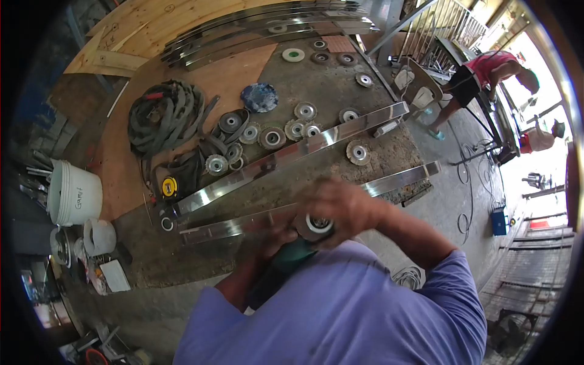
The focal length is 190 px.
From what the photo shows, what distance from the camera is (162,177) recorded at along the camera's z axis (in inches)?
22.52

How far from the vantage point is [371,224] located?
0.30 meters

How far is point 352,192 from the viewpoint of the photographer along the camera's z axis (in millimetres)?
310

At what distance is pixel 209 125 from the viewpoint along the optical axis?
613 mm

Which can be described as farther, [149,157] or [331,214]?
[149,157]

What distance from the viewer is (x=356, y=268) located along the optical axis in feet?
0.97

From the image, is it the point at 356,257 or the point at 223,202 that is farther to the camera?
the point at 223,202

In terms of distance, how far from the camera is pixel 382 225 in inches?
11.95

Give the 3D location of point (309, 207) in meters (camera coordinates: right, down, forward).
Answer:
(0.021, 0.035, 0.299)

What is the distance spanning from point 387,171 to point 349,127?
6.216 ft

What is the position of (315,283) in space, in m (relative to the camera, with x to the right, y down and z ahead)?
(0.031, 0.152, 0.262)

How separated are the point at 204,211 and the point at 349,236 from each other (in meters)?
0.48

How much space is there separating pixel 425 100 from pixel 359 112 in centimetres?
107.9

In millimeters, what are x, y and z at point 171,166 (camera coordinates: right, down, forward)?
(-432, -68, 548)

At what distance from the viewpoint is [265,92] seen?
640mm

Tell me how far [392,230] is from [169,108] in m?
0.74

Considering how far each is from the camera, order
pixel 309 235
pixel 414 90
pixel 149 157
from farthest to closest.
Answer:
1. pixel 414 90
2. pixel 149 157
3. pixel 309 235

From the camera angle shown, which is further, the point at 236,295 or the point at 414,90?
the point at 414,90

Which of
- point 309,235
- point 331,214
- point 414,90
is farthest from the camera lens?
point 414,90

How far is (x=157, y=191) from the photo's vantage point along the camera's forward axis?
570 mm

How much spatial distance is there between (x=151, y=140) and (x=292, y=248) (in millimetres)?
609

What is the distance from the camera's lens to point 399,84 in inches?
46.72

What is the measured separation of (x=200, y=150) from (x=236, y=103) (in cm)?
22.5
